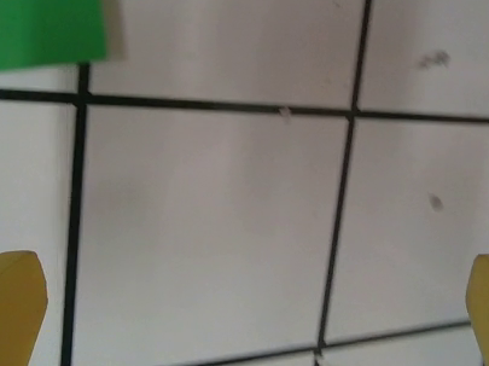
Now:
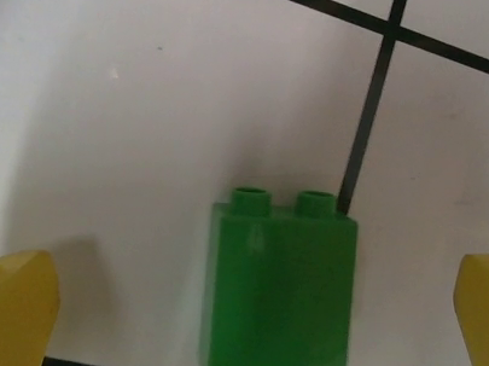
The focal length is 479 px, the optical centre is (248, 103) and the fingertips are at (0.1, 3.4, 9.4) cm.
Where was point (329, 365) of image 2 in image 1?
[85, 28]
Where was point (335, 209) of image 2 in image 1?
out of view
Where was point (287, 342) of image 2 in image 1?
[44, 13]
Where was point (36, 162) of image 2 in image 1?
out of view
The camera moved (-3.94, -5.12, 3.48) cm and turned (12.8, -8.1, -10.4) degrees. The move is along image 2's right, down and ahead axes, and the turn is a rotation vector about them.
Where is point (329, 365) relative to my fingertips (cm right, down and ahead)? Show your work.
Match in image 1: (85, 28)
Lens distortion: small
Corrected for the turn = (85, 28) rotated by (-12.8, 8.1, 10.4) degrees = (165, 115)
Parallax in y = 115 - 365 = -250 px
Pixels from centre = 115 - 103 = 12 px
Depth = (focal length * move down - pixels from centre * move ahead) / parallax = (479 * (-5.12) - 12 * 3.48) / (-250) = (-2452.48 - 41.76) / (-250) = -2494.24 / (-250) = 10.0 cm
Right of the camera = (x - centre x) * depth / focal length = (329 - 248) * 10.0 / 479 = 1.7 cm
Down from the camera = (y - centre y) * depth / focal length = (365 - 103) * 10.0 / 479 = 5.5 cm
From the fingertips = (right, down, depth) - fingertips = (1.7, 5.5, 10.0) - (0.1, 3.4, 9.4) = (1.6, 2.1, 0.6) cm
Would the fingertips close on that exact spot? no
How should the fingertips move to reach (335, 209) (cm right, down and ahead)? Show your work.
Match in image 1: out of view, so can't triangulate
Estimated depth ≈ 11.1 cm
Right of the camera = (x - centre x) * depth / focal length = (335 - 248) * 11.1 / 479 = 2.0 cm
Down from the camera = (y - centre y) * depth / focal length = (209 - 103) * 11.1 / 479 = 2.5 cm
From the fingertips = (right, down, depth) - fingertips = (2.0, 2.5, 11.1) - (0.1, 3.4, 9.4) = (1.9, -0.9, 1.7) cm
Would the fingertips close on that exact spot? no
